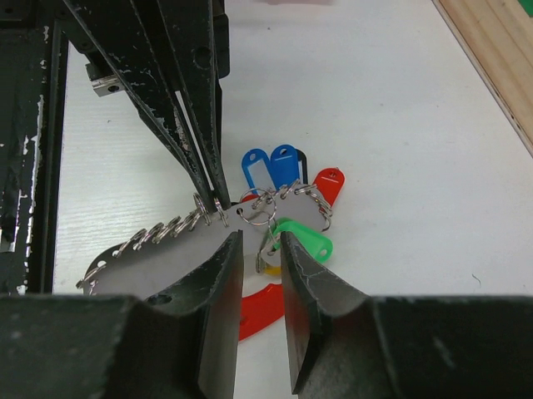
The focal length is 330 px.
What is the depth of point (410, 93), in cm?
30.6
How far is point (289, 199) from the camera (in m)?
0.201
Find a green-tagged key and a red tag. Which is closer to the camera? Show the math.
Green-tagged key: at (317, 244), depth ≈ 20.9 cm
Red tag: at (328, 180), depth ≈ 24.9 cm
Depths: 20.9 < 24.9
Closer: green-tagged key
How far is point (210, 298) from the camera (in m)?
0.074
